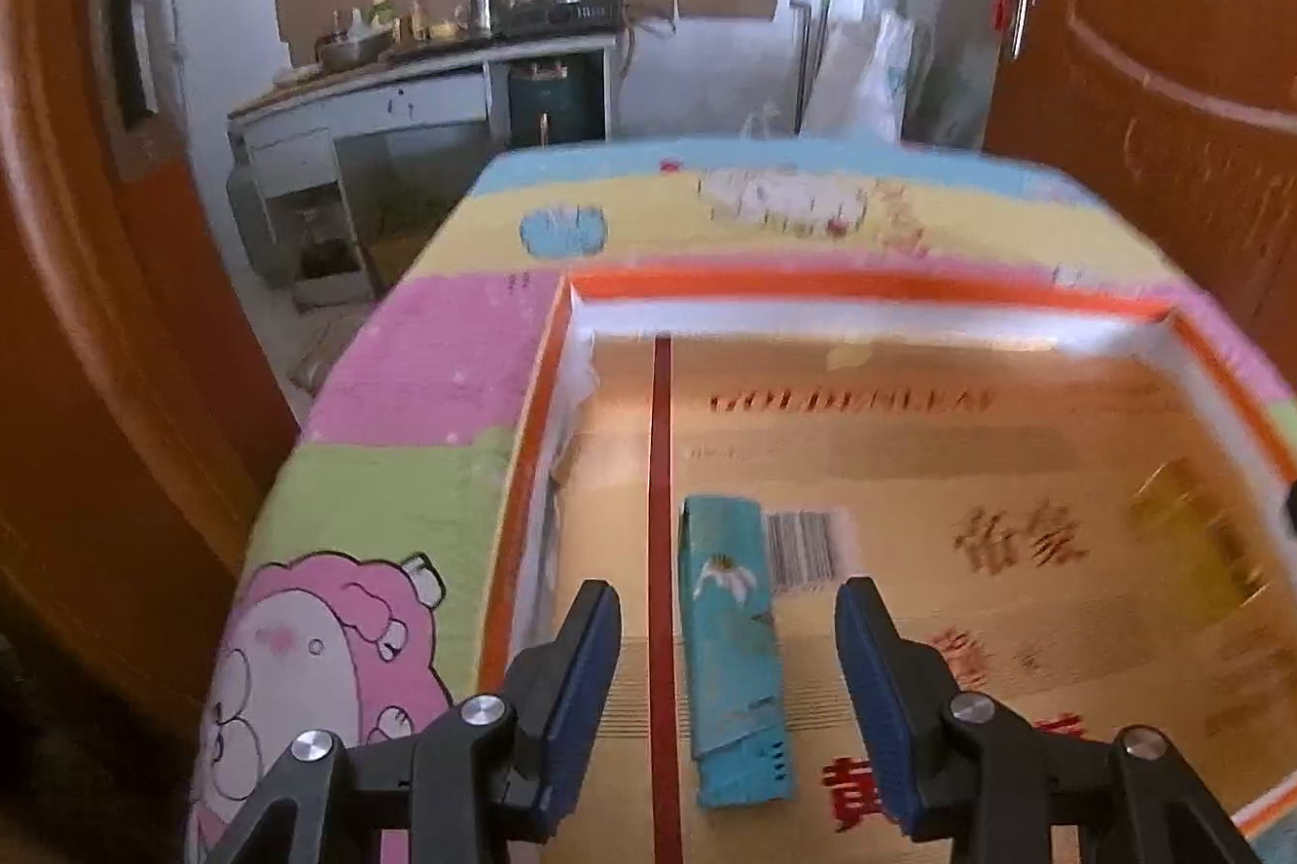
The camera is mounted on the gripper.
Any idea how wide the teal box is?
about 23mm
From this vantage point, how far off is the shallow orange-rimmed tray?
about 234mm
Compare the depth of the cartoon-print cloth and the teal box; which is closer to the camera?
the teal box
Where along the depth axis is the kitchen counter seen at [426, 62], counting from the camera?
about 1173mm
